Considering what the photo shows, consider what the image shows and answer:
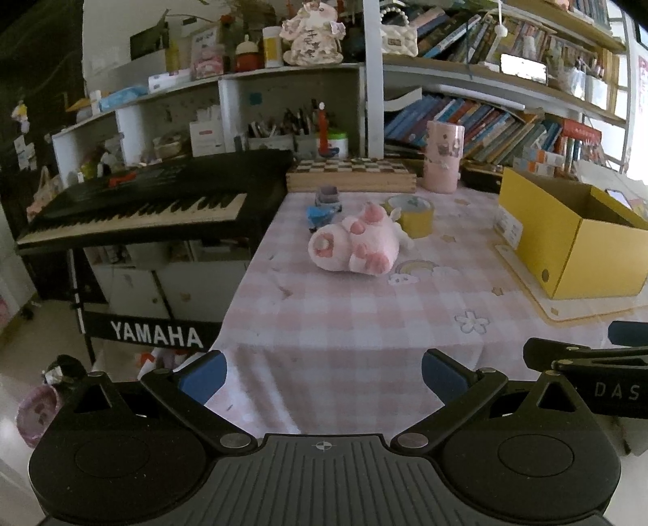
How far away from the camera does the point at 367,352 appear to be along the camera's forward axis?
28.2 cm

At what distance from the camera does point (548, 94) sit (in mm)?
584

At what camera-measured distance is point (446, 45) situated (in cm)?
59.9

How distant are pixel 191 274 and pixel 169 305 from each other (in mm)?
218

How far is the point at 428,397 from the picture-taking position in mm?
323

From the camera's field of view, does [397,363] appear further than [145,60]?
No

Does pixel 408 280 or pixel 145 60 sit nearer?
pixel 408 280

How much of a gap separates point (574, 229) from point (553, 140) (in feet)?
2.461

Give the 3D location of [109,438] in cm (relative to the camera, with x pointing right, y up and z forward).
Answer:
(-5.1, -3.7, 5.0)

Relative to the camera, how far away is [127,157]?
809mm

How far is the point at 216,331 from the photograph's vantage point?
85.9 cm

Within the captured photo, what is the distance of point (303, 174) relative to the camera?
0.631 metres

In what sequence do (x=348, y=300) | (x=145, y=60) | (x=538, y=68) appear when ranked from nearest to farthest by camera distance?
1. (x=348, y=300)
2. (x=538, y=68)
3. (x=145, y=60)

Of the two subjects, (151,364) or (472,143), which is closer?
(472,143)

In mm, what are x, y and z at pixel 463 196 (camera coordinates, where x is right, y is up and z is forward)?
(319, 192, 631)

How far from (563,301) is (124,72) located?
4.727ft

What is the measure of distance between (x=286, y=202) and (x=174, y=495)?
1.956ft

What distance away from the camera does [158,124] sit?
3.069 ft

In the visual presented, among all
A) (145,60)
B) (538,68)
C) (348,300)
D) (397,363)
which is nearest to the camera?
(397,363)

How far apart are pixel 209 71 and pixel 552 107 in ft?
3.799

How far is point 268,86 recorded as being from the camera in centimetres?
87.5

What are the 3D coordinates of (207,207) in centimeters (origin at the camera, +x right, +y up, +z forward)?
(-24.2, 14.6, 57.3)

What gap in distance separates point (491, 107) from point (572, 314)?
70.4 centimetres
